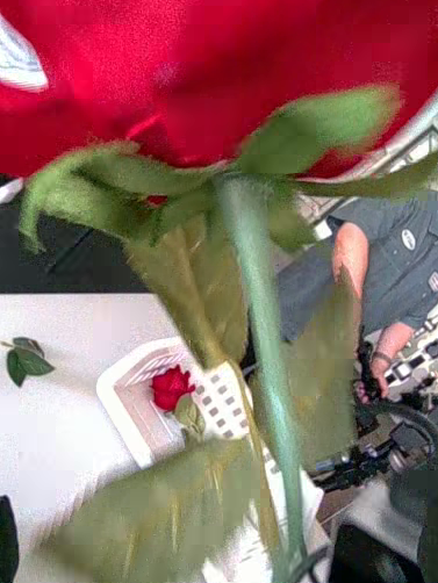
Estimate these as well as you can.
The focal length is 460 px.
Guess how far the spot at pixel column 379, row 469 is from the lens. (Unit: cm) No need to be exact. Just the number.
119
the depth at the spot at pixel column 127, row 367? (Unit: cm) No need to be exact. Just the number.
68
Estimate the true distance between the spot at pixel column 127, row 367 and the spot at pixel column 116, row 407. (Unit: cm) No need to be exact. Just the number.
6
